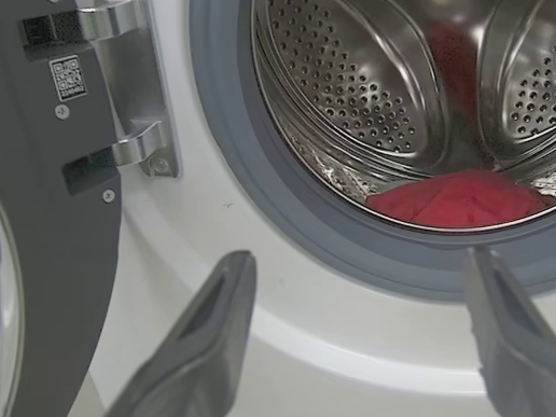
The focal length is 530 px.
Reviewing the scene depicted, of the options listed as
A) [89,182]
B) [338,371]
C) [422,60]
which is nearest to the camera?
[89,182]

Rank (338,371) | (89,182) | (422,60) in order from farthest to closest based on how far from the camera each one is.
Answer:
(422,60), (338,371), (89,182)

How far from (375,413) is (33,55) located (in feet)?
1.174

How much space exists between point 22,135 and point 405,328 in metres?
0.291

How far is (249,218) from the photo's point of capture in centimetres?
40.1

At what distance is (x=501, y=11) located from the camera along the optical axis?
625mm

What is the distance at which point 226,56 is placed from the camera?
1.127 feet

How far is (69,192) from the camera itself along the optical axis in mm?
322

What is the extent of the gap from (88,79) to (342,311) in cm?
24.2

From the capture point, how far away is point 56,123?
0.306 m

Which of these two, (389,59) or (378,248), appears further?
(389,59)

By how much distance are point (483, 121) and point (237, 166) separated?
1.471ft

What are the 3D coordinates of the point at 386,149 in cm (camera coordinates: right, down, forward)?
(15.3, -8.4, 75.5)

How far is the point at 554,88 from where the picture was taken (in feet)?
2.143

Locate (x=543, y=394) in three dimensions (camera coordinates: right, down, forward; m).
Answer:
(0.035, 0.025, 0.064)

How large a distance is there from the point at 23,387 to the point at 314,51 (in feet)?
1.756

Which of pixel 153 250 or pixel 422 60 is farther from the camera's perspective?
pixel 422 60

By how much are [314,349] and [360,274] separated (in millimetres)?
84

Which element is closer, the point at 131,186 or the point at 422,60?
the point at 131,186

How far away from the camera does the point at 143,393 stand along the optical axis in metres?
0.079

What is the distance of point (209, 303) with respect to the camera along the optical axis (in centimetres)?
9.6

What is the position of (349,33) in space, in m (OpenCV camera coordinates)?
(0.091, -0.223, 0.689)

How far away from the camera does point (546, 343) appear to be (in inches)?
2.80
